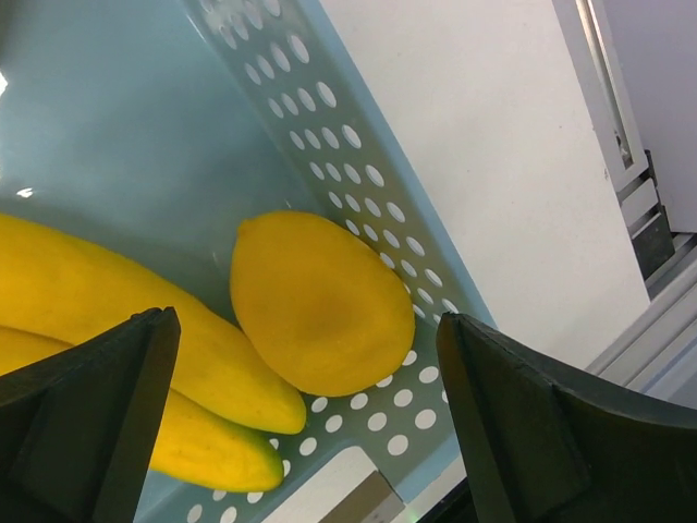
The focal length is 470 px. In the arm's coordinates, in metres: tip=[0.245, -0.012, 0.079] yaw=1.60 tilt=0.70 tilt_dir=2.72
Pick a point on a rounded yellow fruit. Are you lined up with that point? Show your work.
Rounded yellow fruit: pixel (320, 300)
Where the gripper would land if lowered vertically: (283, 295)
Error right in the image ≈ 0.014 m
Error up in the image ≈ -0.001 m
Image right, in the arm's axes = (cos(yaw), sin(yaw)) = (cos(1.60), sin(1.60)) = (-0.029, 1.000)
Image up, in the arm's axes = (-sin(yaw), cos(yaw)) = (-1.000, -0.029)
Move = error right * image right + error up * image up = 0.014 * (-0.029, 1.000) + (-0.001) * (-1.000, -0.029) = (0.001, 0.014) m
Goal = tip + move = (0.245, -0.012) + (0.001, 0.014) = (0.246, 0.002) m
Length of the move = sqrt(0.001^2 + 0.014^2) = 0.014 m
Lined up (within 0.02 m)? 0.014 < 0.02, so yes
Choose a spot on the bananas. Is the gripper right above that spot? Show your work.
Bananas: pixel (21, 272)
Where the gripper would land if lowered vertically: (283, 295)
Error right in the image ≈ -0.084 m
Error up in the image ≈ 0.013 m
Image right, in the arm's axes = (cos(yaw), sin(yaw)) = (cos(1.60), sin(1.60)) = (-0.029, 1.000)
Image up, in the arm's axes = (-sin(yaw), cos(yaw)) = (-1.000, -0.029)
Move = error right * image right + error up * image up = -0.084 * (-0.029, 1.000) + 0.013 * (-1.000, -0.029) = (-0.011, -0.084) m
Goal = tip + move = (0.245, -0.012) + (-0.011, -0.084) = (0.234, -0.096) m
Length of the move = sqrt((-0.011)^2 + (-0.084)^2) = 0.085 m
Lined up (within 0.02 m)? 0.085 >= 0.02, so no
